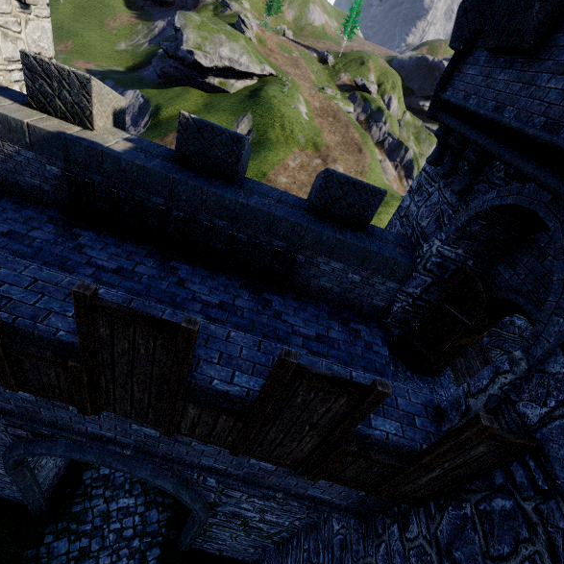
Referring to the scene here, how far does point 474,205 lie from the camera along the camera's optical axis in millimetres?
5514

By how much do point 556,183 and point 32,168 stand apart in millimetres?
8702

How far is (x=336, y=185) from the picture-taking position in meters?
6.33

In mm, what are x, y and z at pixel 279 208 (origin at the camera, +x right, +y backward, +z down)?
(-62, -6364, -1494)

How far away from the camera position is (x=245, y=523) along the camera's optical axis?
8.16 meters

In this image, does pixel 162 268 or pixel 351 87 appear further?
pixel 351 87

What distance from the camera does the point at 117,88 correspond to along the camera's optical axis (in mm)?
42416

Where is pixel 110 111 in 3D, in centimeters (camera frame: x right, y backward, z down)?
(-364, -650, -359)

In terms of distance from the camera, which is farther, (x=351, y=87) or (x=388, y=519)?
(x=351, y=87)

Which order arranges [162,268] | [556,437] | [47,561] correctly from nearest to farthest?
[556,437]
[162,268]
[47,561]

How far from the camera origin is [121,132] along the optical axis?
669 cm

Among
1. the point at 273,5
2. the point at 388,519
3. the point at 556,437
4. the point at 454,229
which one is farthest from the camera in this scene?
the point at 273,5

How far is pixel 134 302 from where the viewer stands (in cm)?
418

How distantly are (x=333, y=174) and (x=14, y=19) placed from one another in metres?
7.62

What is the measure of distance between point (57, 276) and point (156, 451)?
3.15 meters

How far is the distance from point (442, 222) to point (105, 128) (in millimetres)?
7347

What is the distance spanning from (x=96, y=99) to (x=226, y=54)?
42.4 m

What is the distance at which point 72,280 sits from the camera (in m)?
4.11

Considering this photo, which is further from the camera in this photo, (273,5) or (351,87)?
(273,5)

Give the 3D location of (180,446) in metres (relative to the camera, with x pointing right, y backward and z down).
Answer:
(-1.60, -4.74, 2.59)

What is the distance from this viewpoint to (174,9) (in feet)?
191

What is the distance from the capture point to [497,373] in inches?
149

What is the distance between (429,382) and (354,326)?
2.18 metres
